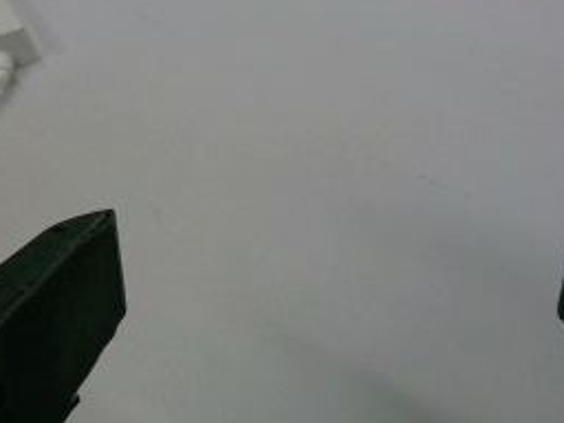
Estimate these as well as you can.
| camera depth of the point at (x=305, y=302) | 166 millimeters |
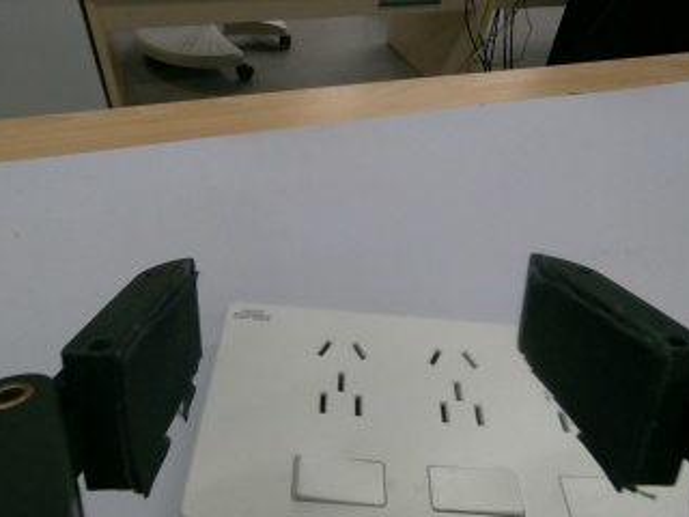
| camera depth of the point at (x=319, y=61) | 1830 millimeters |
